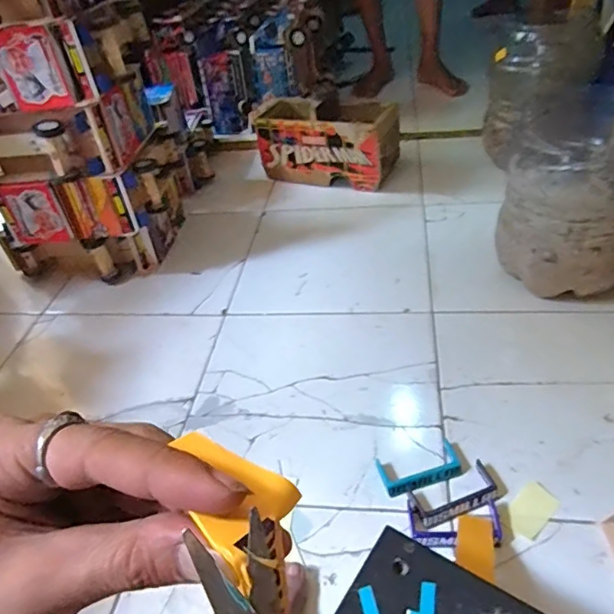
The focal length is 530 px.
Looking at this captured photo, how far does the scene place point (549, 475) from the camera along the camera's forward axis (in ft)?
2.23

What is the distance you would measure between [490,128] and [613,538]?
94.3cm

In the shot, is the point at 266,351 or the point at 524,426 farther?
the point at 266,351

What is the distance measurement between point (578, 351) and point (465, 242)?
34.5 centimetres

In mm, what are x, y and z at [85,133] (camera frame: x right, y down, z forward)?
(-383, -299, 909)

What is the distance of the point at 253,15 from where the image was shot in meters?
1.51

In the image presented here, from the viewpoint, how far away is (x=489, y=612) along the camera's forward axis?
0.46 m

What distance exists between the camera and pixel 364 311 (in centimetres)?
96.4

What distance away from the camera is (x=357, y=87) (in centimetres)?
175.0

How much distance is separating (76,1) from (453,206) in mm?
823

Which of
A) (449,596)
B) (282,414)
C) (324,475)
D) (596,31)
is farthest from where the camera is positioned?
(596,31)

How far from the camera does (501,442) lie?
724 mm

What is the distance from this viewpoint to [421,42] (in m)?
1.72

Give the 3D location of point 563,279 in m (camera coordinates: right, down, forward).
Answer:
(0.428, -0.047, 0.879)

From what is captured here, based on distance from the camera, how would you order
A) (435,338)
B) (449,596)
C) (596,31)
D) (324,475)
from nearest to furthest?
(449,596)
(324,475)
(435,338)
(596,31)

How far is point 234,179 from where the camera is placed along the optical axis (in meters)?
1.44

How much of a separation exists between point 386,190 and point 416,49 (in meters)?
0.73

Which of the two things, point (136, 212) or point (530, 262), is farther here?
point (136, 212)

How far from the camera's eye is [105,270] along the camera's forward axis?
1.16 meters

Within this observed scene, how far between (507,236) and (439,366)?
0.26 metres

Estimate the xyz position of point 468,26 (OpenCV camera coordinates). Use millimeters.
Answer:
(726, -1265, 2374)

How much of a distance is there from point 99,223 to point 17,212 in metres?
0.16

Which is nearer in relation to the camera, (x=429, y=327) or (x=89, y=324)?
(x=429, y=327)
